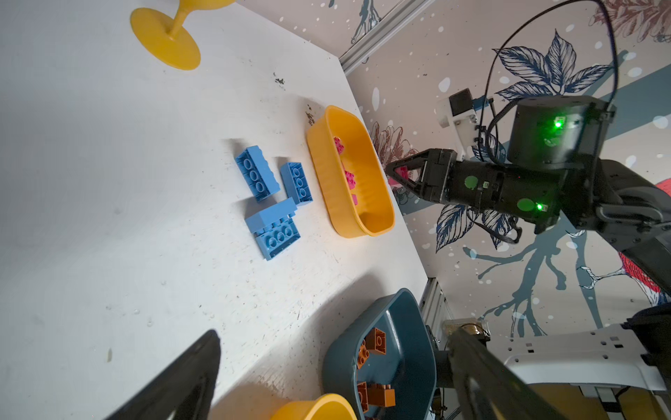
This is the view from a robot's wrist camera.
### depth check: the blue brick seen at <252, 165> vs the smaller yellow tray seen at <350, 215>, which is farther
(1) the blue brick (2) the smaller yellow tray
2

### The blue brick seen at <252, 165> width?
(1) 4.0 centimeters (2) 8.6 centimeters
1

